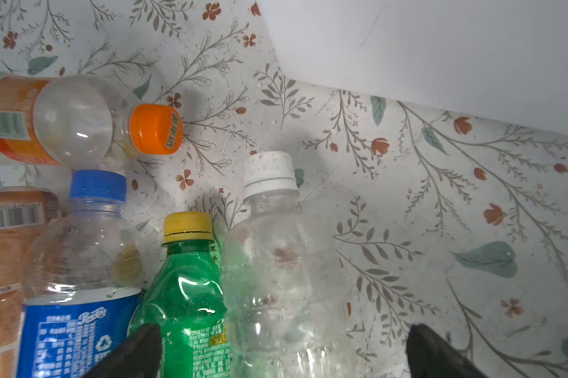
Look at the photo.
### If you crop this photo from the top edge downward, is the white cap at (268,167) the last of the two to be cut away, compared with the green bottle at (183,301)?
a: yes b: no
b

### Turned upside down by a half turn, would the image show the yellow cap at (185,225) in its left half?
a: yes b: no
b

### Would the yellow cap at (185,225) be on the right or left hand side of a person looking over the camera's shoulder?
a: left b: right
a

